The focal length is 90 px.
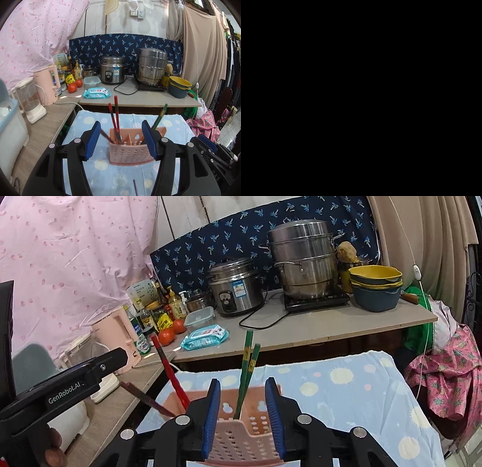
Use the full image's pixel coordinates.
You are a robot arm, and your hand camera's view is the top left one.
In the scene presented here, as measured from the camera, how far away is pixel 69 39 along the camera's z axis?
0.868 meters

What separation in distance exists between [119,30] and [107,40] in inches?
9.41

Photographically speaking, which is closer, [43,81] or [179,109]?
[43,81]

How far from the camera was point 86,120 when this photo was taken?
1.524 ft

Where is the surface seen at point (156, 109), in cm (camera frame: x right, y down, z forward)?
(27.1, 8.7, 65.7)

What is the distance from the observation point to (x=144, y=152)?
234 mm

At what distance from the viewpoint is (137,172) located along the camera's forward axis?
251 millimetres

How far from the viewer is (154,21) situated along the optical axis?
849mm

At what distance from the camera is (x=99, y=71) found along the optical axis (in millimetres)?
1091

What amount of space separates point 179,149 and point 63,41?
1.197 metres

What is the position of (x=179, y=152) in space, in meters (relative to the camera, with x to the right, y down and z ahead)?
(0.053, 0.049, 0.060)

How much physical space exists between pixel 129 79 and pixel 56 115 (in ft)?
2.751

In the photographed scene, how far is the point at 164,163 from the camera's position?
48mm

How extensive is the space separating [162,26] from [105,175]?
1515 mm

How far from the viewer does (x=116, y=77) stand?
83.5 centimetres

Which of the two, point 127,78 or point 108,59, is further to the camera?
point 127,78

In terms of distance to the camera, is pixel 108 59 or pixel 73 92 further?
pixel 108 59
